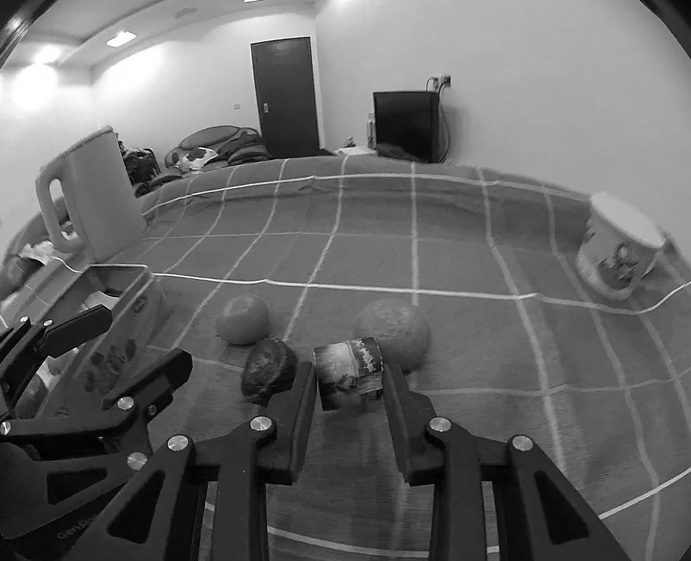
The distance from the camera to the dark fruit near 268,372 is 13.9 centimeters.
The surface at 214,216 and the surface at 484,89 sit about 135.2 centimeters from each other.
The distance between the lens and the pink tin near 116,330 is 15.9 centimeters.
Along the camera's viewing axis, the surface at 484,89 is 99.3 centimeters out.
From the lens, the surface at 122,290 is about 24.0 centimeters away.
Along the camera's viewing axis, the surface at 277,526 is 9.0 centimeters out.
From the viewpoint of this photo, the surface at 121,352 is 16.2 centimeters away.
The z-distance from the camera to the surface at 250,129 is 328.1 centimeters.
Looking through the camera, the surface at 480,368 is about 15.4 centimeters away.
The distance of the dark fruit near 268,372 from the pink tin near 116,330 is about 13.8 centimeters.
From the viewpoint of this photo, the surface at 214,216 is 36.8 centimeters away.
